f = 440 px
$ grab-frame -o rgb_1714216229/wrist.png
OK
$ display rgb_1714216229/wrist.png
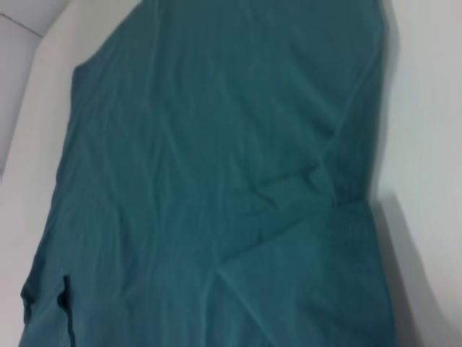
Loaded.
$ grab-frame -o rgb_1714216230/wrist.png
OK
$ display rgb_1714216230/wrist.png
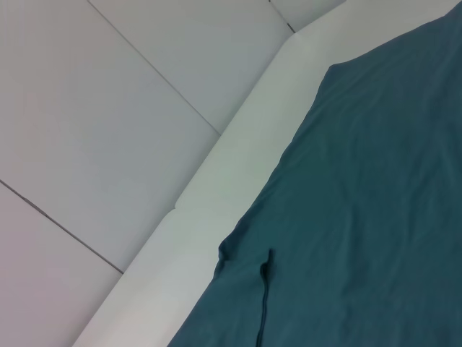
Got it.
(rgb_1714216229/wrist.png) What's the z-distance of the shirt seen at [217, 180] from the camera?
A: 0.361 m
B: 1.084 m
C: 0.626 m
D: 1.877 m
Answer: A
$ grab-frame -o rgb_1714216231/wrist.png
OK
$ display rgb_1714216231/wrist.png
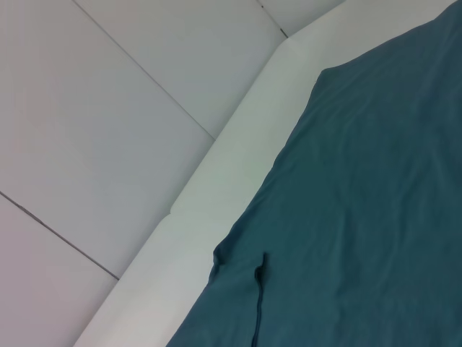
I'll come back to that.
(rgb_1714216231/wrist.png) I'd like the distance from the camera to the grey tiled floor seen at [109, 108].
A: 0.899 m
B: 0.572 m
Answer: A
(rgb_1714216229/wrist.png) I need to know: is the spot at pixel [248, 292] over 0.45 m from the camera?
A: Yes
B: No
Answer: B
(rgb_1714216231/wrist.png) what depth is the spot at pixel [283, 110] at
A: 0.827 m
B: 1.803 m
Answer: A
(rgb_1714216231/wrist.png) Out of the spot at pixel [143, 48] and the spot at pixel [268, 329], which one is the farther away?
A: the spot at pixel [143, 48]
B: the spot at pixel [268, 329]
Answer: A
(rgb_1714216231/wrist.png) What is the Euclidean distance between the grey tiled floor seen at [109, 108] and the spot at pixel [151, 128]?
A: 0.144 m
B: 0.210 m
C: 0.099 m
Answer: C
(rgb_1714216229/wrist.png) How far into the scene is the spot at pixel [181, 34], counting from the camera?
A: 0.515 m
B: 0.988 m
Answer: A
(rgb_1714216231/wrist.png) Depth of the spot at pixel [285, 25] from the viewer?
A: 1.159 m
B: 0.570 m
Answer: A
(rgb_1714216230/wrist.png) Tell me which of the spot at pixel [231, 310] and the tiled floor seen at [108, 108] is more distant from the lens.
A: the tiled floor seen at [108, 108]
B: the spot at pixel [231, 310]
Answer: A
